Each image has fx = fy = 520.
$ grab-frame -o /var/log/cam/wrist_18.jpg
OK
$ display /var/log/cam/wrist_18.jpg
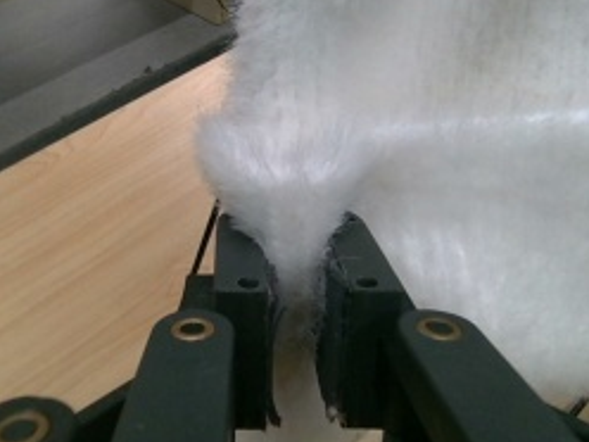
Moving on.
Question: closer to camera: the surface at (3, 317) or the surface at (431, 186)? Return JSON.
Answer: {"value": "surface at (431, 186)"}

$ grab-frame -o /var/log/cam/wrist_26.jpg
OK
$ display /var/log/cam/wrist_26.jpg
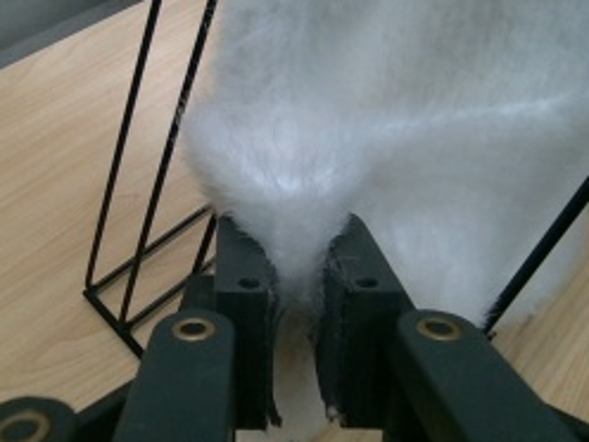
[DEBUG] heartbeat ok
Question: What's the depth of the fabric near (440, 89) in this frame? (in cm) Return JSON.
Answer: {"value_cm": 10.5}

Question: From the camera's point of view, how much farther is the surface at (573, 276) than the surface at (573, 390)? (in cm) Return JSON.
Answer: {"value_cm": 4.0}

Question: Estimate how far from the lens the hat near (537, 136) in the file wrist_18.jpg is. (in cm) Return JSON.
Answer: {"value_cm": 12.4}

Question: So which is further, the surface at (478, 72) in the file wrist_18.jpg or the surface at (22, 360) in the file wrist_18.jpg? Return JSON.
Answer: {"value": "surface at (22, 360) in the file wrist_18.jpg"}

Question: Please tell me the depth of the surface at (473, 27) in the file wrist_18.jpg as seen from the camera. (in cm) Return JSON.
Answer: {"value_cm": 10.9}

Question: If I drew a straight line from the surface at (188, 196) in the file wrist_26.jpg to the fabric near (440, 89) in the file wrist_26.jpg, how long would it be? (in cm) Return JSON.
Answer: {"value_cm": 22.2}

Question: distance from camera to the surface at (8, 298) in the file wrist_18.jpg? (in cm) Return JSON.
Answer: {"value_cm": 30.8}

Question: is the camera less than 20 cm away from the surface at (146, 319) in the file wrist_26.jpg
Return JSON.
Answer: {"value": false}

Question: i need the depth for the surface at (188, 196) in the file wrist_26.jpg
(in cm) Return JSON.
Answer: {"value_cm": 30.7}

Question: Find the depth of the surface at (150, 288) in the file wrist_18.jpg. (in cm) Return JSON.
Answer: {"value_cm": 31.6}

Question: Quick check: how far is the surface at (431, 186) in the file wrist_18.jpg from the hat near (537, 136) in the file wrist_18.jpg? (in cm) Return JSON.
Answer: {"value_cm": 2.7}

